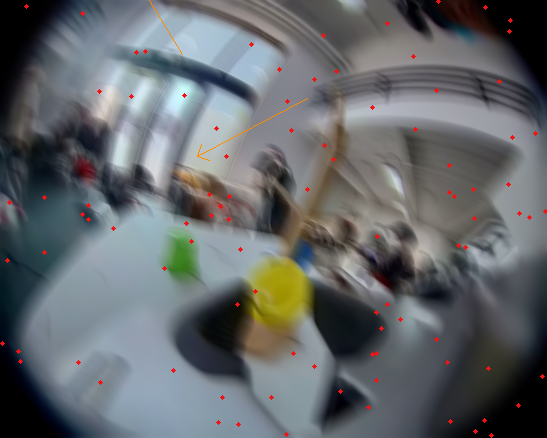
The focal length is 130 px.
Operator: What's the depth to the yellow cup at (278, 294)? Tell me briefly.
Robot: Measured from the camera, the yellow cup at (278, 294) is 8.7 cm away.
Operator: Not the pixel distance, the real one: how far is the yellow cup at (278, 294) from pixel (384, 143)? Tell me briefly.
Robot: The segment joining the yellow cup at (278, 294) and pixel (384, 143) has a length of 293.8 cm.
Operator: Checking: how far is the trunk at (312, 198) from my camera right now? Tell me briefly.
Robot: The trunk at (312, 198) has a depth from the camera of 15.8 cm.
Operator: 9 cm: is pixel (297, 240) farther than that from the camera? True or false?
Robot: true
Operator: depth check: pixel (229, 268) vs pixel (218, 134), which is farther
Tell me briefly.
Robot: When pixel (229, 268) and pixel (218, 134) are compared by camera distance, the farther is pixel (218, 134).
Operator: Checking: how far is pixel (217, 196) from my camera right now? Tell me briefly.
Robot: The range from the camera to pixel (217, 196) is 205.0 cm.
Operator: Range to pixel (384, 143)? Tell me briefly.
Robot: Relative to the camera, pixel (384, 143) sits at a depth of 176.2 cm.
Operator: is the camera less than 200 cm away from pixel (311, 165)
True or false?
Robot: false
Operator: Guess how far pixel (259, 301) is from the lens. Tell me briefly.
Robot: Looking through the camera, pixel (259, 301) is about 8.3 cm away.
